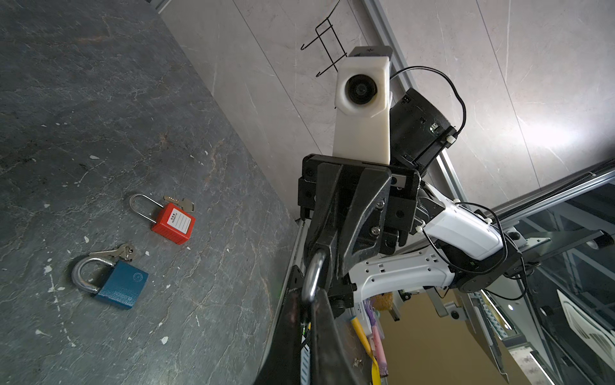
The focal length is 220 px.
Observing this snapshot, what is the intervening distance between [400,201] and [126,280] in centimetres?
28.9

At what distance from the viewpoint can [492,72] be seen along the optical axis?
55.9 centimetres

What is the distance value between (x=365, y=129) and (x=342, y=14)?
54.6 centimetres

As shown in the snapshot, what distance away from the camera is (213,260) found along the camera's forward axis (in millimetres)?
357

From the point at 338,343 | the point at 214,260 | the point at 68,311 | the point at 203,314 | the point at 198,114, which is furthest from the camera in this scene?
the point at 198,114

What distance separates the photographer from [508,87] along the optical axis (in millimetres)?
565

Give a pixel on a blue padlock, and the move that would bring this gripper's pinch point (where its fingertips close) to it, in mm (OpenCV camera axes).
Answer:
[119,283], offset (-195, 48, 130)

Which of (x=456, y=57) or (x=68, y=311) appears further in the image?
(x=456, y=57)

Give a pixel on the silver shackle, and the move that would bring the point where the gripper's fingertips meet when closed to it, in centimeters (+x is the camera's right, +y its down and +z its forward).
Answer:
[314,277], offset (0.4, -1.3, -0.3)

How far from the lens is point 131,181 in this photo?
0.980 ft

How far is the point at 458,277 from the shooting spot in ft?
1.30

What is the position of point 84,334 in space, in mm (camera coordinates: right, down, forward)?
(-203, 130, 196)

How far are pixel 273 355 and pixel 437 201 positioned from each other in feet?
0.99

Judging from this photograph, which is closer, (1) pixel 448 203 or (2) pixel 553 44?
(1) pixel 448 203

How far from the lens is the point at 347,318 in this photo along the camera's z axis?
0.69 metres

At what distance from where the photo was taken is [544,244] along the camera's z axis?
58.9 centimetres

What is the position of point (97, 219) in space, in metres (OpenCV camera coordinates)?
(-0.239, 0.039, 0.245)

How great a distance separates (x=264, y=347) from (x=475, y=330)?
0.62 m

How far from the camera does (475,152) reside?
623mm
